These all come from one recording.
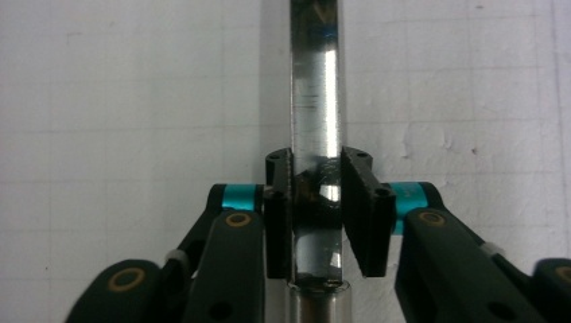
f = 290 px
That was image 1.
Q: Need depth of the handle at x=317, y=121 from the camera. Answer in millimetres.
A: 92 millimetres.
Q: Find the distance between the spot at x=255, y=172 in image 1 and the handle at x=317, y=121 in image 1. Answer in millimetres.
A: 35 millimetres.
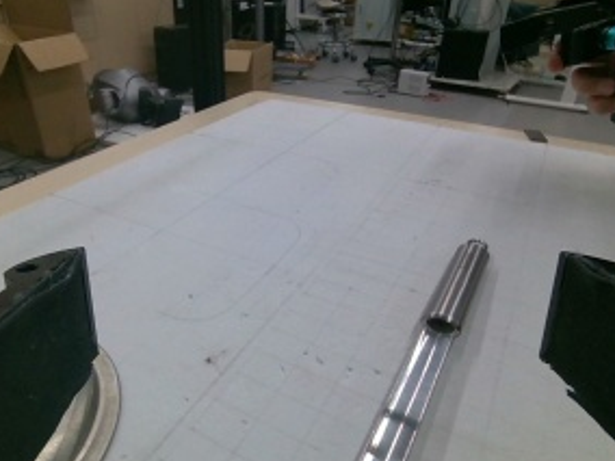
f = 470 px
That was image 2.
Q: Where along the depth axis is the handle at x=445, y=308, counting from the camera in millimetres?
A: 278 millimetres.
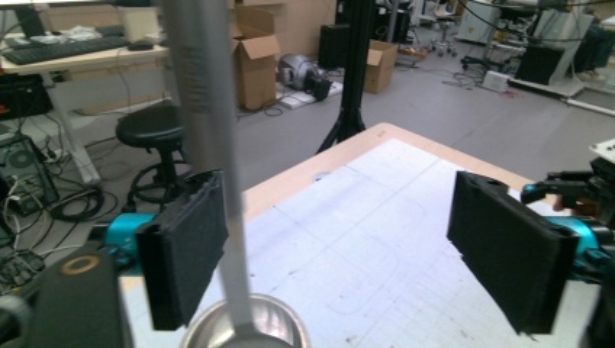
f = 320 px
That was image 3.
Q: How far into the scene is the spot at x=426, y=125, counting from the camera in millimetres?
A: 2272 millimetres.
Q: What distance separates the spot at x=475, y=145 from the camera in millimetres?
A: 2047 millimetres.
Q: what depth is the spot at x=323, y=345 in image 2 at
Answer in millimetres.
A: 263 millimetres.
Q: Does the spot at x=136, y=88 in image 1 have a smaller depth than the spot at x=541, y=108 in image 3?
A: Yes.
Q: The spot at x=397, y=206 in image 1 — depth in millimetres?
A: 71 millimetres.
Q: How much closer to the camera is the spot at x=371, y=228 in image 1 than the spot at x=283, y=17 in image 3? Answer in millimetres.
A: 2783 millimetres.
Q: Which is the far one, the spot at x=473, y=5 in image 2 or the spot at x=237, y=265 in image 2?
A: The spot at x=473, y=5 in image 2.
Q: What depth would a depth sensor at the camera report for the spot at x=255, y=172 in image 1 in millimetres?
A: 113 millimetres.
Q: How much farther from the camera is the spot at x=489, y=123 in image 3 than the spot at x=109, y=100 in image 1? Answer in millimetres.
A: 2213 millimetres.
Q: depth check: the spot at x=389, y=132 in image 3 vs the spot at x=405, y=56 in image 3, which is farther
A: The spot at x=405, y=56 in image 3.
